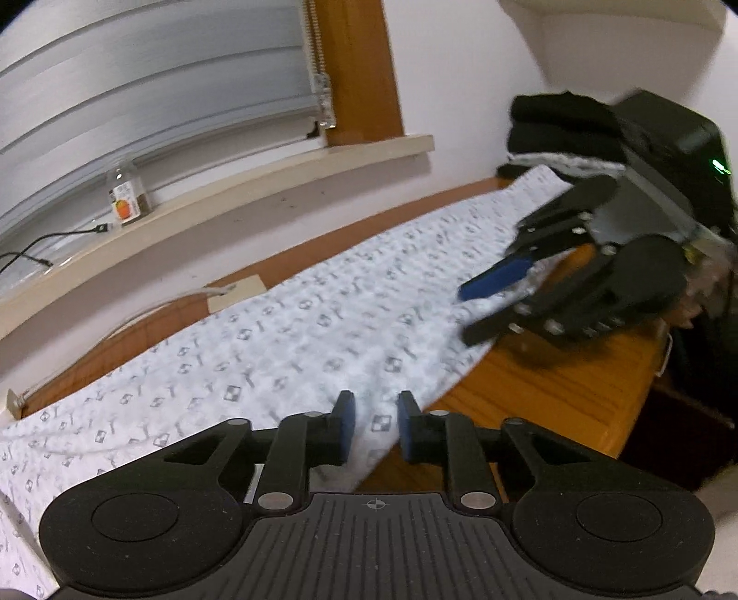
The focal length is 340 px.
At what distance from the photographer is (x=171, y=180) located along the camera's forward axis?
402 mm

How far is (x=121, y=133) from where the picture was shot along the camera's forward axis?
30.8cm

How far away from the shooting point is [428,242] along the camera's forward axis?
1.248ft

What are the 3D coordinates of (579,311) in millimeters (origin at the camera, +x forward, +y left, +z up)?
(156, -104, 1)

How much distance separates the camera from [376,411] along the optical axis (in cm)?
18.8

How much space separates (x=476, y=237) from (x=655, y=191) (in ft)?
0.80

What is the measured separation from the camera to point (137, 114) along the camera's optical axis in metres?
0.31

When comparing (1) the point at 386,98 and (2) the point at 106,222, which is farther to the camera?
(1) the point at 386,98

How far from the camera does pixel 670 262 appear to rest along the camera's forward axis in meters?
0.12

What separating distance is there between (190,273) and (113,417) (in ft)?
0.76

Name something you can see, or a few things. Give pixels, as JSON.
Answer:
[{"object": "white patterned soft cloth garment", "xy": [300, 323]}, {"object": "long white patterned cotton garment", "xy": [323, 323]}, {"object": "cream window ledge", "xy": [258, 185]}]

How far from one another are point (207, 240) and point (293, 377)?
0.885 ft

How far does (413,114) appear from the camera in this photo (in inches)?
19.80

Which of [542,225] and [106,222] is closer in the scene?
[542,225]

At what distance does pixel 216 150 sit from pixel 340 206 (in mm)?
208

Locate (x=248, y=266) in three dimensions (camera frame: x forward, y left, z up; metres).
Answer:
(0.431, 0.169, 0.063)

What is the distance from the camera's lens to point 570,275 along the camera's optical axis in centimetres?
16.7

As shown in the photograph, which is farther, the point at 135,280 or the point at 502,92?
the point at 502,92
